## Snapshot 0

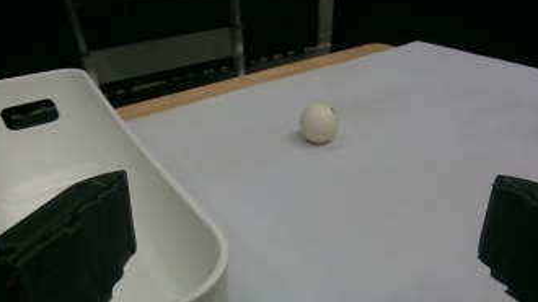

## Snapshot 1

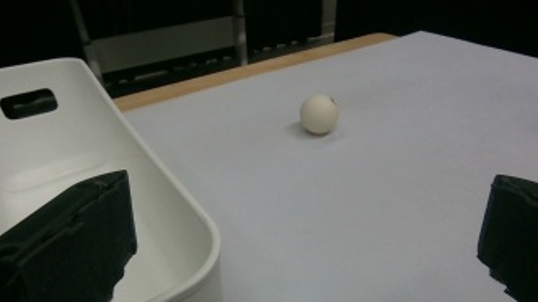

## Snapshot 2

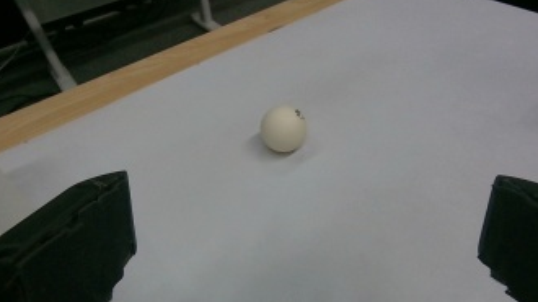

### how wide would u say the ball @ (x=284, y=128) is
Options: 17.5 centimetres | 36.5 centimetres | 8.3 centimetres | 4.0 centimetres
4.0 centimetres

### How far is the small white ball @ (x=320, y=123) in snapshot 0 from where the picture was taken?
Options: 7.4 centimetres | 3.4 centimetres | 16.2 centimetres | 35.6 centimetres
35.6 centimetres

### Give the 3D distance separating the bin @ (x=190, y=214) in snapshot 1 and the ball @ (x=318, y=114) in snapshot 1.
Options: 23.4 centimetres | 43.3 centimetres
23.4 centimetres

